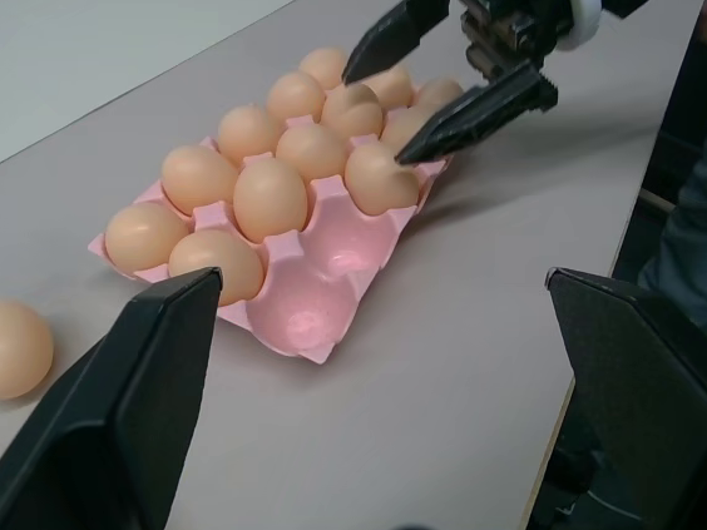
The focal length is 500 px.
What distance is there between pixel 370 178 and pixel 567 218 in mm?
131

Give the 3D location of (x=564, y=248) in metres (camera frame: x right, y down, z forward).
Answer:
(0.120, -0.009, 0.284)

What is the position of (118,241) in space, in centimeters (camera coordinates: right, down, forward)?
(-10.9, -1.1, 22.5)

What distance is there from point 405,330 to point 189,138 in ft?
0.693

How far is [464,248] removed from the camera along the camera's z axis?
28.3 centimetres

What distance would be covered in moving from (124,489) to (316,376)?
0.543ft

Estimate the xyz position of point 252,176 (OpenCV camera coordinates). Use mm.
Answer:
(-50, -44, 245)

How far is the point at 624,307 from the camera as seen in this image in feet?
0.263

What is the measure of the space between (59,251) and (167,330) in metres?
0.240

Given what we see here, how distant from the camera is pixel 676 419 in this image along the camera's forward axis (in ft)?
0.224

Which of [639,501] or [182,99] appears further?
[182,99]

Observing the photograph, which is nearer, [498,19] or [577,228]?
[498,19]

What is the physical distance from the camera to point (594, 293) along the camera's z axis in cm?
8.9

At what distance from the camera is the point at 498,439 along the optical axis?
0.691 ft

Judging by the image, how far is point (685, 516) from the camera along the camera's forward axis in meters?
0.067

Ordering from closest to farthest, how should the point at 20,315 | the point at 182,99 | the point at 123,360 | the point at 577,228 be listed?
the point at 123,360, the point at 20,315, the point at 577,228, the point at 182,99

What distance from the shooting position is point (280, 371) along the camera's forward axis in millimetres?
227

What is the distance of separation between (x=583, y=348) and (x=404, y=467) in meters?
0.129

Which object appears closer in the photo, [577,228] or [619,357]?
[619,357]

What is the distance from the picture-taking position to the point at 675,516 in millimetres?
69

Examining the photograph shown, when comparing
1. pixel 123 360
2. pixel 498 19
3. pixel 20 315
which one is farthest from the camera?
pixel 498 19

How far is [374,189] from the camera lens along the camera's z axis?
25.3 centimetres
